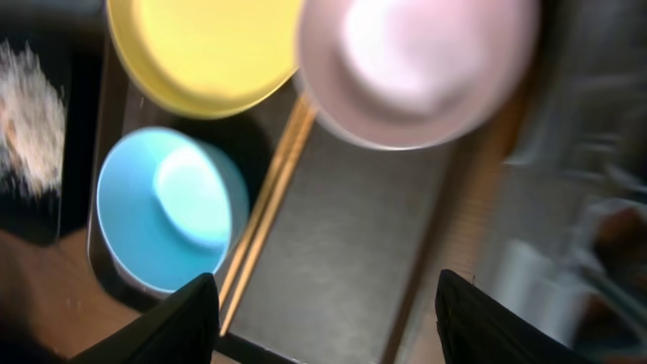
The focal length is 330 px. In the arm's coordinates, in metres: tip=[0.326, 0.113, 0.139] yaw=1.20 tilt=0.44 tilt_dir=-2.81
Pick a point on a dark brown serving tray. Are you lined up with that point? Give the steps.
Dark brown serving tray: at (317, 313)
Where the gripper would land: (380, 211)
Offset right in the image ~ -0.048 m
Offset up in the image ~ -0.086 m
Image right, in the arm's axes = (cos(yaw), sin(yaw)) = (cos(1.20), sin(1.20)) = (0.362, 0.932)
Image up, in the arm's axes = (-sin(yaw), cos(yaw)) = (-0.932, 0.362)
Move = offset right * image right + offset up * image up = -0.048 * (0.362, 0.932) + (-0.086) * (-0.932, 0.362) = (0.063, -0.076) m
Goal = tip + move = (0.326, 0.113) + (0.063, -0.076) = (0.389, 0.037) m
Length of the move = sqrt(0.063**2 + (-0.076)**2) = 0.099 m
Lined up (within 0.02 m)? 0.099 >= 0.02, so no
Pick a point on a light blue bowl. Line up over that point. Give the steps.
Light blue bowl: at (172, 192)
Where the gripper would land: (380, 211)
Offset right in the image ~ -0.178 m
Offset up in the image ~ 0.005 m
Image right, in the arm's axes = (cos(yaw), sin(yaw)) = (cos(1.20), sin(1.20)) = (0.362, 0.932)
Image up, in the arm's axes = (-sin(yaw), cos(yaw)) = (-0.932, 0.362)
Move = offset right * image right + offset up * image up = -0.178 * (0.362, 0.932) + 0.005 * (-0.932, 0.362) = (-0.069, -0.164) m
Goal = tip + move = (0.326, 0.113) + (-0.069, -0.164) = (0.257, -0.051) m
Length of the move = sqrt((-0.069)**2 + (-0.164)**2) = 0.178 m
Lined up to begin with (within 0.02 m)? 0.178 >= 0.02, so no
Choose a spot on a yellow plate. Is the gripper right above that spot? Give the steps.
Yellow plate: at (205, 50)
Where the gripper would land: (380, 211)
Offset right in the image ~ -0.137 m
Offset up in the image ~ 0.120 m
Image right, in the arm's axes = (cos(yaw), sin(yaw)) = (cos(1.20), sin(1.20)) = (0.362, 0.932)
Image up, in the arm's axes = (-sin(yaw), cos(yaw)) = (-0.932, 0.362)
Move = offset right * image right + offset up * image up = -0.137 * (0.362, 0.932) + 0.120 * (-0.932, 0.362) = (-0.161, -0.084) m
Goal = tip + move = (0.326, 0.113) + (-0.161, -0.084) = (0.165, 0.029) m
Length of the move = sqrt((-0.161)**2 + (-0.084)**2) = 0.182 m
Lined up (within 0.02 m)? 0.182 >= 0.02, so no
